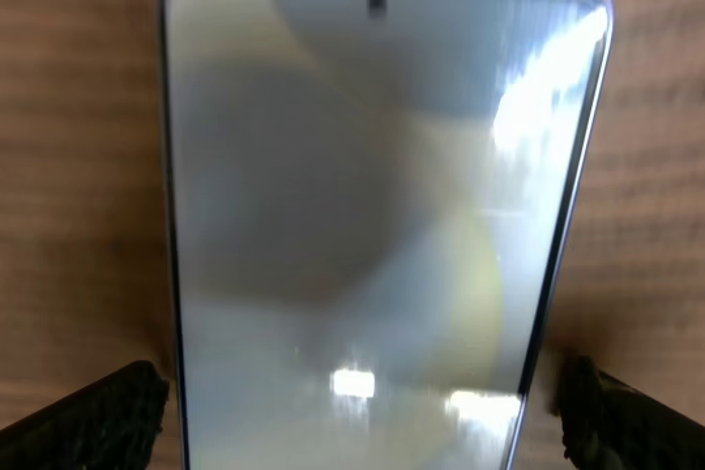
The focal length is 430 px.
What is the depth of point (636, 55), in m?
0.076
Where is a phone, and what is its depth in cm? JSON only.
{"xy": [377, 119], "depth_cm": 7.4}
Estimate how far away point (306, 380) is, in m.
0.092
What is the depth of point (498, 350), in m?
0.087
